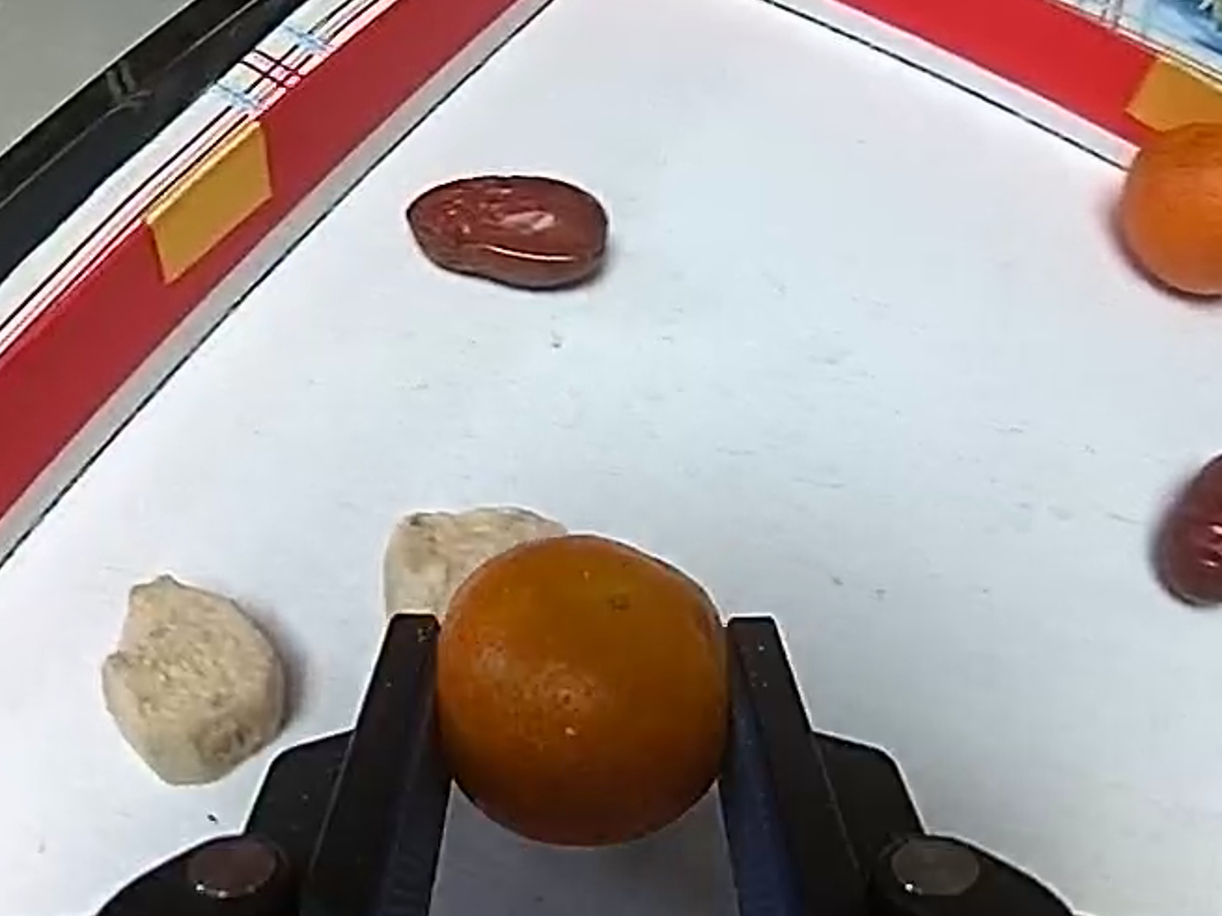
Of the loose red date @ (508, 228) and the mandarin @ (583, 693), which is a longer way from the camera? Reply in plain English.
The loose red date is deeper.
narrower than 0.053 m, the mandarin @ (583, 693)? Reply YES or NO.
YES
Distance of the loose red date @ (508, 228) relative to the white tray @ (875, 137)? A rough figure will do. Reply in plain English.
Just about 0.08 m.
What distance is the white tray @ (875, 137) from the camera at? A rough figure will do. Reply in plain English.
Depth: 0.21 m.
